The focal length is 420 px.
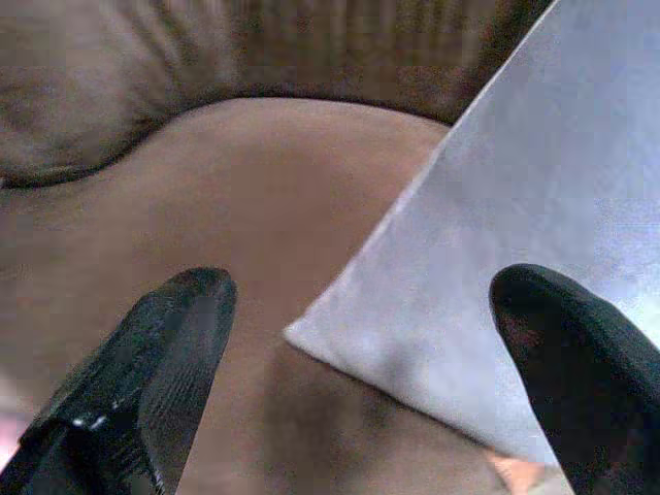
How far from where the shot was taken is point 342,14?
567 millimetres

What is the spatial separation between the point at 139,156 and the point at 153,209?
10.4cm

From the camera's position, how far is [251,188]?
492mm

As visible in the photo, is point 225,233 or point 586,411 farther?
point 225,233

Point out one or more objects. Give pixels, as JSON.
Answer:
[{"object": "pillow", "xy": [454, 273]}]

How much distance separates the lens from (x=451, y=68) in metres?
0.609

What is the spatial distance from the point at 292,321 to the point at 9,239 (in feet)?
1.046

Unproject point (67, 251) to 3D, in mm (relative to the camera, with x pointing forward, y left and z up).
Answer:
(426, 271, -3)

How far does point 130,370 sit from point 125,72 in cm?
52.2

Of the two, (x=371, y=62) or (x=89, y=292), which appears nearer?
(x=89, y=292)

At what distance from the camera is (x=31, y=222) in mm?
451

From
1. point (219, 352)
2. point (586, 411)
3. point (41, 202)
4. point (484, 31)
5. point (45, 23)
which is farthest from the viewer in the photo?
point (484, 31)

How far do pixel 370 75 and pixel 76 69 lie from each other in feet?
1.256

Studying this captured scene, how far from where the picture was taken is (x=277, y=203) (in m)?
0.479

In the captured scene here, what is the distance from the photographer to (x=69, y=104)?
43.4 centimetres

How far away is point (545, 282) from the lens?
0.278ft

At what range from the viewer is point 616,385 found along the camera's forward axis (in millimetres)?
64

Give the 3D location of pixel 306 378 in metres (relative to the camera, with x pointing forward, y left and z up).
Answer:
(0.370, 0.023, -0.115)
